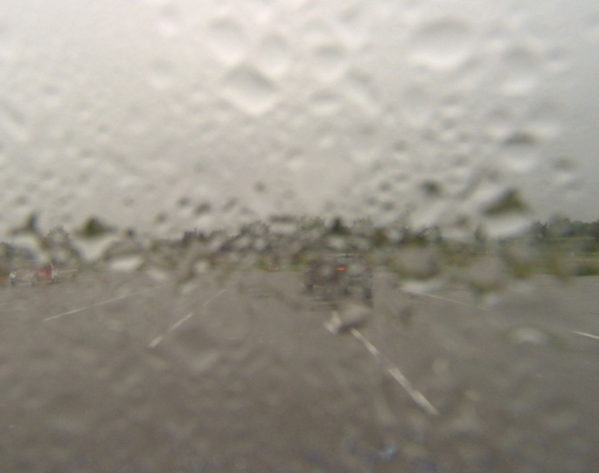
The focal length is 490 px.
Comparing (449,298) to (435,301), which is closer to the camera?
(435,301)

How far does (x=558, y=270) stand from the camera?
25870 mm

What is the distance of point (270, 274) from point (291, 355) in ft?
84.0

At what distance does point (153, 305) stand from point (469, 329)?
31.7 feet

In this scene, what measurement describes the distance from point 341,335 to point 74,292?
16.3 metres

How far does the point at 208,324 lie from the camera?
1106 centimetres

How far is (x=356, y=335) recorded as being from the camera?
9693 millimetres

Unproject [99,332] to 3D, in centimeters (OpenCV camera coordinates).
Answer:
(-441, 207, 1004)

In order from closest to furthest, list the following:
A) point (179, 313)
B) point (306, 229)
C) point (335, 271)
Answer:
point (179, 313)
point (335, 271)
point (306, 229)

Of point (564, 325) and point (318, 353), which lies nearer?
point (318, 353)

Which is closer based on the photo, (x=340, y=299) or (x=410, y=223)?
(x=340, y=299)

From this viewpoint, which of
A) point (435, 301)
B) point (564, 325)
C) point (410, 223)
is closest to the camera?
point (564, 325)

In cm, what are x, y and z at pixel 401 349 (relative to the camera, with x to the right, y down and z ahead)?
(154, 183, 828)

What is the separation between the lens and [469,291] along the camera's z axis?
18585mm

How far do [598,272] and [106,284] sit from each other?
78.0 ft

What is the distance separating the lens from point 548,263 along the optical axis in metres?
28.5

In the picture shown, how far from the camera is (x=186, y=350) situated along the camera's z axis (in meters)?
8.18

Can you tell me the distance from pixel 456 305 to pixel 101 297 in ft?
41.6

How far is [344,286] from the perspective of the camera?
1833 cm

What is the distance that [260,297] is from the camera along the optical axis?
18.0 m

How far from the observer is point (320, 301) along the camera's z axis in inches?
630

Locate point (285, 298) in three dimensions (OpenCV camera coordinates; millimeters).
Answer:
(-664, 2150, 17119)

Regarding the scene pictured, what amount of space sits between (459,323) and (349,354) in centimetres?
401
